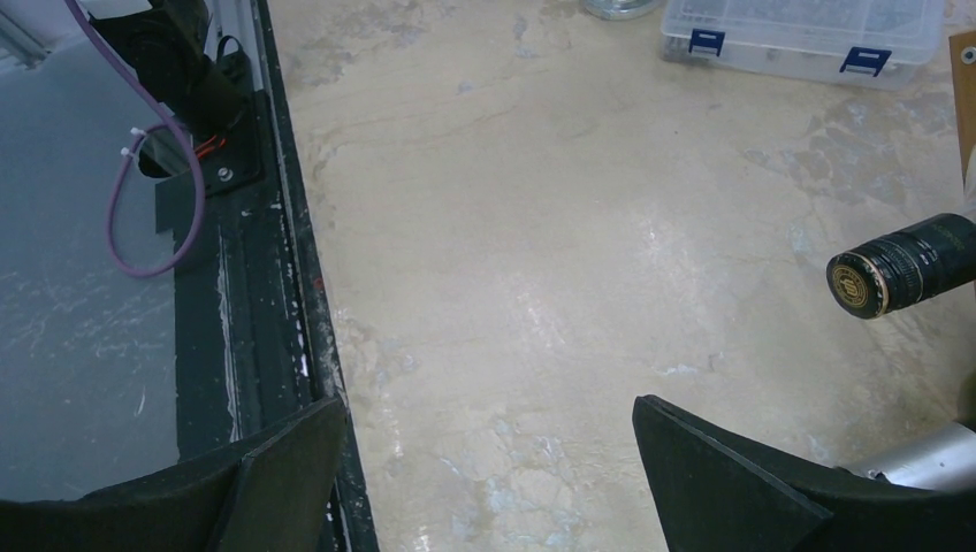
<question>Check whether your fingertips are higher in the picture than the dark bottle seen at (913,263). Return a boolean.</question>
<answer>false</answer>
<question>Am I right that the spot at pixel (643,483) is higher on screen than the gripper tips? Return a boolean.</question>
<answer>false</answer>
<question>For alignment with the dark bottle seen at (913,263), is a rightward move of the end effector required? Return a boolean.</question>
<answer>true</answer>
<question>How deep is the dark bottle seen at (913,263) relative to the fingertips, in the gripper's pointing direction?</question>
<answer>about 0.057 m</answer>
